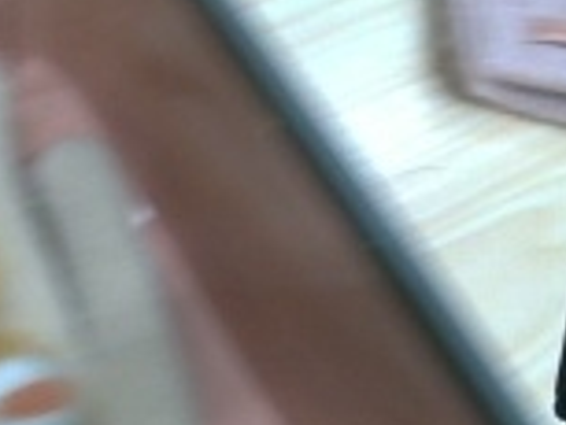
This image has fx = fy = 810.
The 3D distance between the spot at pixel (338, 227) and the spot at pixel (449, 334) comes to 31 mm.
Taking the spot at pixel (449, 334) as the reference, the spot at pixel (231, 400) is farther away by 72 mm.
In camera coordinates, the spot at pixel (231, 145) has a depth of 187 mm.
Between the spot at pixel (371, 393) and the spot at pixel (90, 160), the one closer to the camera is the spot at pixel (371, 393).
